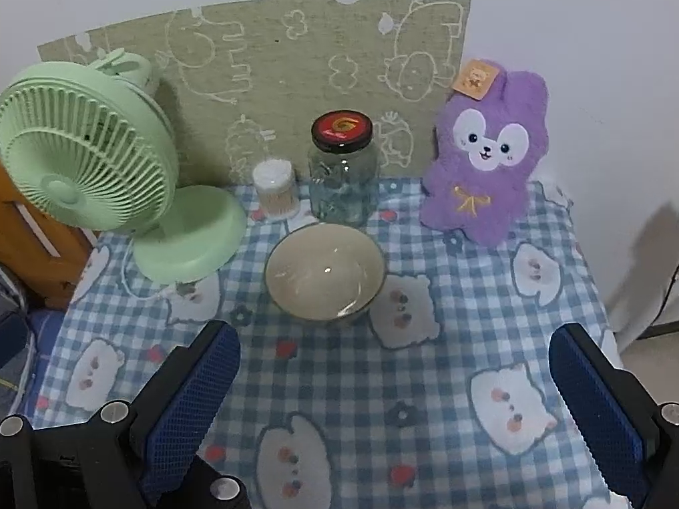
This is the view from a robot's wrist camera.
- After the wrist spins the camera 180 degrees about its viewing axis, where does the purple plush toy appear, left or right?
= left
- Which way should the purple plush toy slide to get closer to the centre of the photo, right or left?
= left
